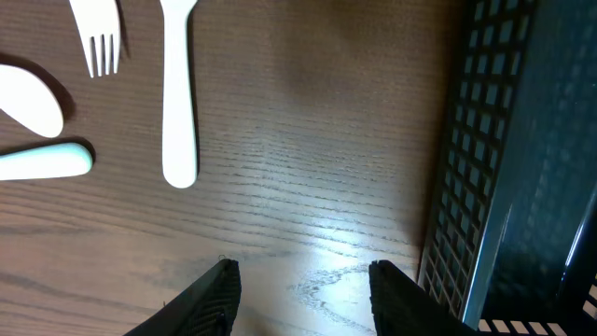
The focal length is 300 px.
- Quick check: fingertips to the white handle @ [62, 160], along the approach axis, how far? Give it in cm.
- Close to 10.7 cm.
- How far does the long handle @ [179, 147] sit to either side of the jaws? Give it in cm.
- Something like 7.6 cm left.
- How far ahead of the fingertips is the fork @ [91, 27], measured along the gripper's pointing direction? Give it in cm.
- Still 11.9 cm.
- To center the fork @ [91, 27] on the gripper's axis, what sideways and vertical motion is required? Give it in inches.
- Go 4.7 in left and 2.7 in up.
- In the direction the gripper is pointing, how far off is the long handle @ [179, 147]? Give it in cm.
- 10.7 cm more.
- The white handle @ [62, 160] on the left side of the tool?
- Yes
